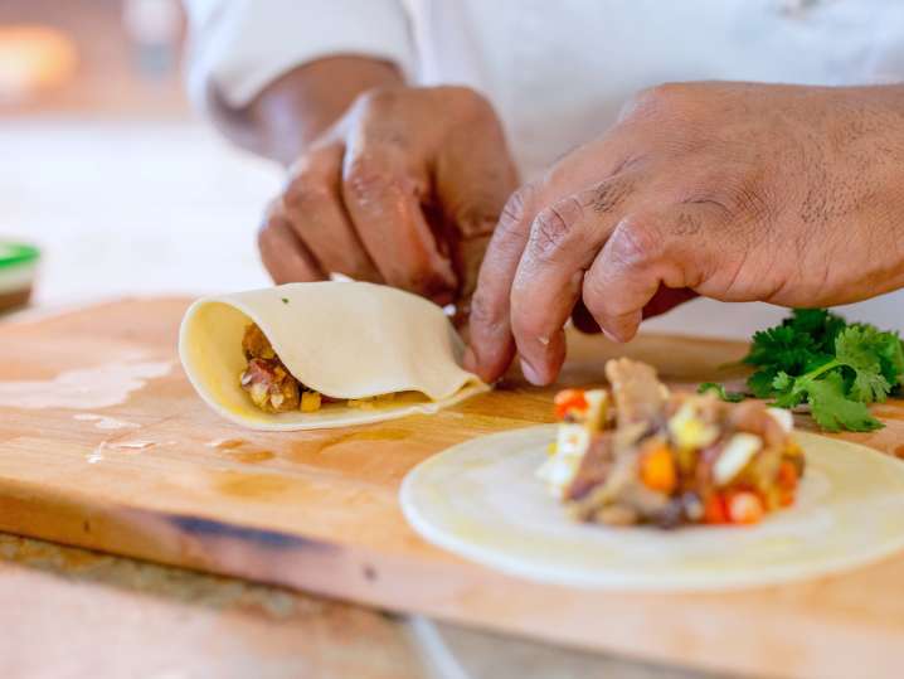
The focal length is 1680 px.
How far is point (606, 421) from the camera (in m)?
0.51
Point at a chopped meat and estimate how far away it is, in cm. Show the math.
Location: (671, 455)
Edge pixels: (555, 445), (802, 467)
Size in the image = √((802 - 555)² + (467 - 445)²) = 248 px
Real size ≈ 7.1 cm
Distance from the camera = focal length · real size / size in the image = 1680 · 7.1 / 248 = 48.1 cm
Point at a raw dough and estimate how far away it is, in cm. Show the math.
Location: (327, 350)
Edge pixels: (179, 343), (486, 386)
Size in the image = √((486 - 179)² + (386 - 343)²) = 310 px
Real size ≈ 11.4 cm
Distance from the camera = focal length · real size / size in the image = 1680 · 11.4 / 310 = 61.8 cm
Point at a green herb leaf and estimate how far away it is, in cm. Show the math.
Location: (837, 406)
Edge pixels: (808, 384), (873, 430)
Size in the image = √((873 - 808)² + (430 - 384)²) = 80 px
Real size ≈ 2.7 cm
Distance from the camera = focal length · real size / size in the image = 1680 · 2.7 / 80 = 56.7 cm
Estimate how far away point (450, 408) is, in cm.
60.6
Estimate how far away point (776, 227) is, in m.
0.57
